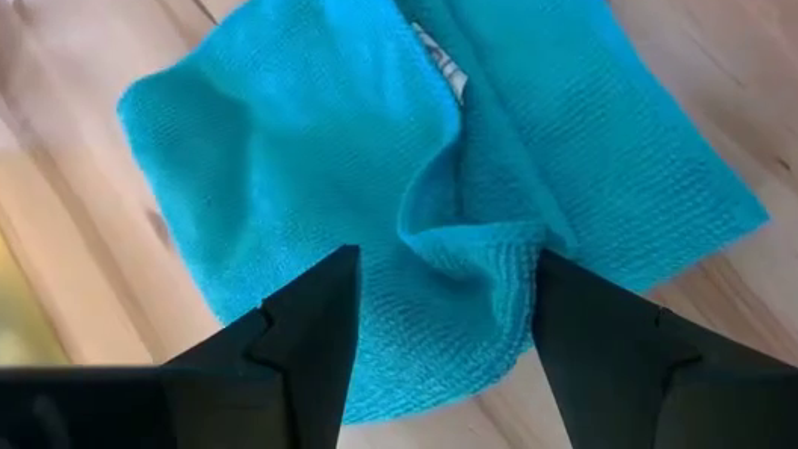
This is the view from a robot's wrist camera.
<question>To point the jaws dead-on at the teal towel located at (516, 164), how much should they move horizontally and vertically in the end effector's frame?</question>
<answer>2.0 centimetres right and 1.6 centimetres up.</answer>
<question>What is the depth gap between the gripper fingertips and the teal towel, along the approach direction only?</question>
<answer>Roughly 2.5 centimetres.</answer>
